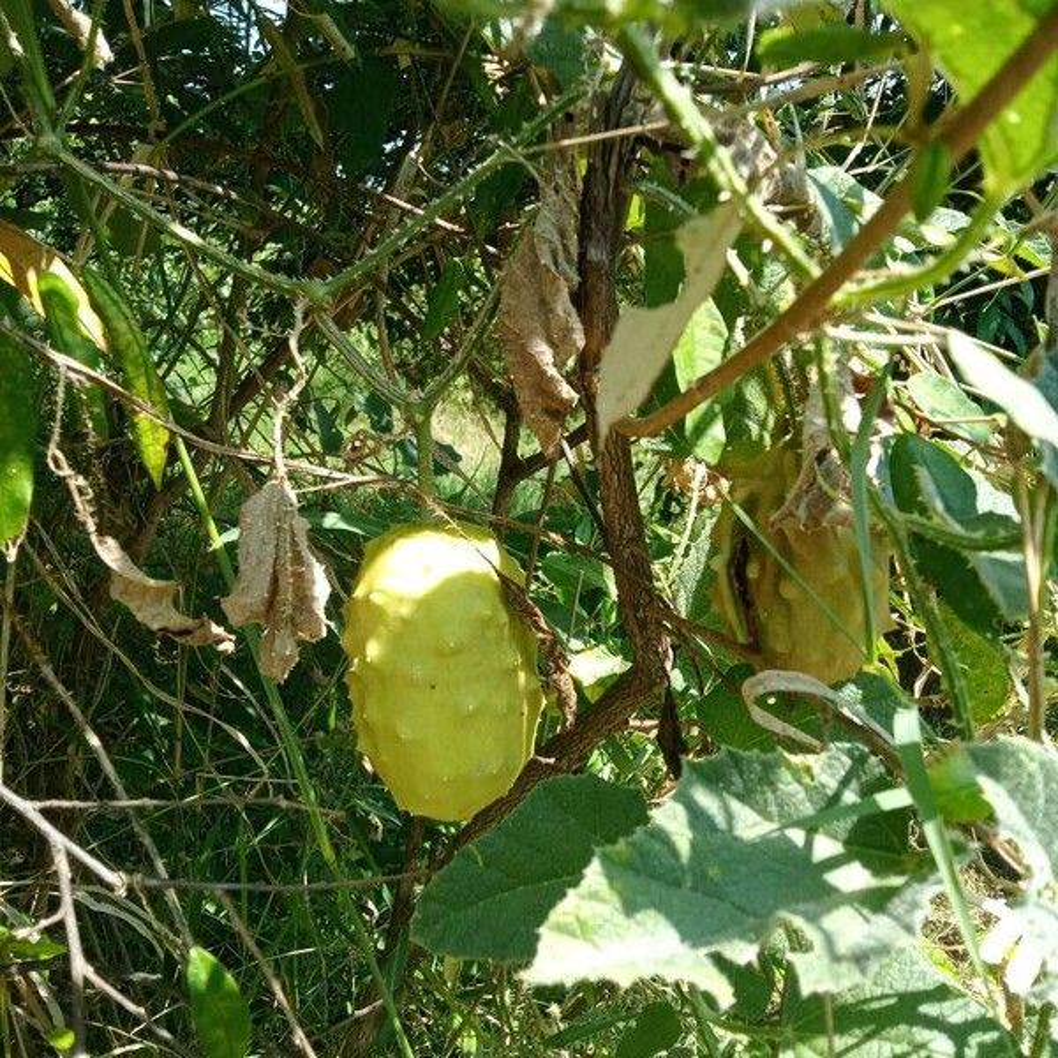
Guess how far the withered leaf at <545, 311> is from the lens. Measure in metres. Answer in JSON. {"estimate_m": 0.747}
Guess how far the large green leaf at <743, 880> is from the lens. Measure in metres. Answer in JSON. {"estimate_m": 0.590}
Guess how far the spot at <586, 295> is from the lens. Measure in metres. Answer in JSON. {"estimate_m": 0.752}
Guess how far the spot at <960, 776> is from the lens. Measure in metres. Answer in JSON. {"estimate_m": 0.599}
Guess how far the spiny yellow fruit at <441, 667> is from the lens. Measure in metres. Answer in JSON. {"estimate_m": 0.763}
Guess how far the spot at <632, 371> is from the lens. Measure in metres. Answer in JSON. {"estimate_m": 0.543}
